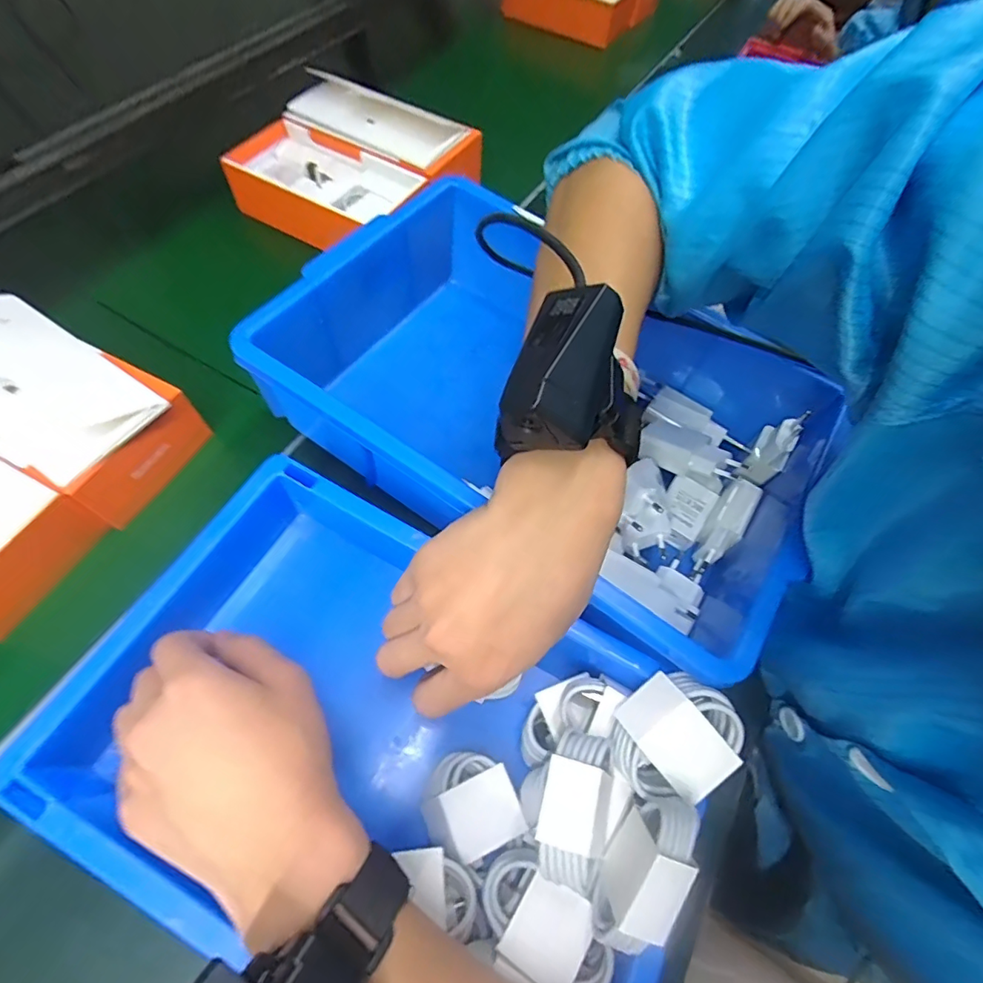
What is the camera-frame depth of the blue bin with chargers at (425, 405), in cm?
37.9
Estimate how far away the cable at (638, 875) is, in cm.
23.3
